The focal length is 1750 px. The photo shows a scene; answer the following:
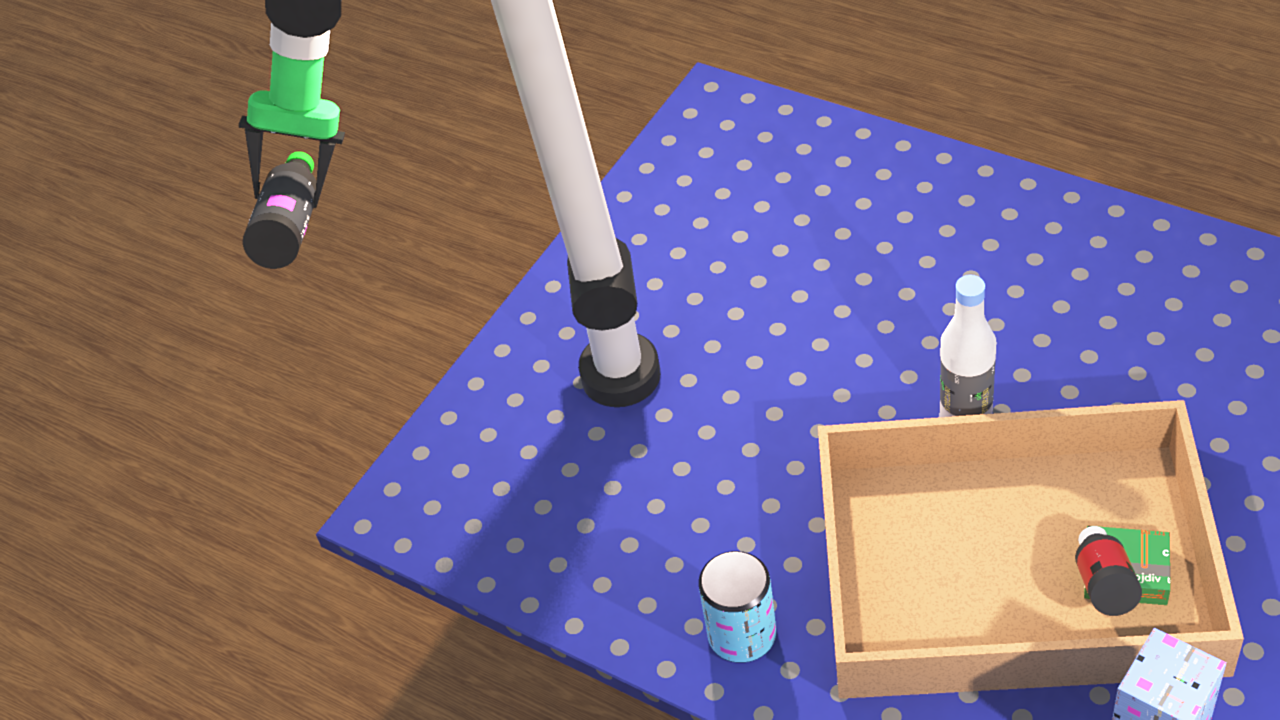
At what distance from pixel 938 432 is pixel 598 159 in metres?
1.573

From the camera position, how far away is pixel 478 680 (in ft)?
8.796

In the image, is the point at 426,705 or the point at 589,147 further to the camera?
the point at 426,705

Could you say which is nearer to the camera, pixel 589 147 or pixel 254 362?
pixel 589 147

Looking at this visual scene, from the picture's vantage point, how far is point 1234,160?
3.181 metres

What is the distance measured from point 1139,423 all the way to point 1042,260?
0.311m

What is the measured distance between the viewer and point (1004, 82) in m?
3.386

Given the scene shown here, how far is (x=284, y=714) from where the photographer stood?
2.684m

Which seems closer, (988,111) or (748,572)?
(748,572)

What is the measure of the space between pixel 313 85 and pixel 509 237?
1.522 meters

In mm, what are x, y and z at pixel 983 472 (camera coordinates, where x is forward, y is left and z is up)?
(1973, -388, -127)

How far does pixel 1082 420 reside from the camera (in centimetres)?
192.6

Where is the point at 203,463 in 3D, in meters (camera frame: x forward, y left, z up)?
(3.022, 0.755, -0.179)

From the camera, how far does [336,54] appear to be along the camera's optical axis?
3690 mm

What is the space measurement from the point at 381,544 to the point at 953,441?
66.3 cm

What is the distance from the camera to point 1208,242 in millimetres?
2153

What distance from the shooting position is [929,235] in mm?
2217
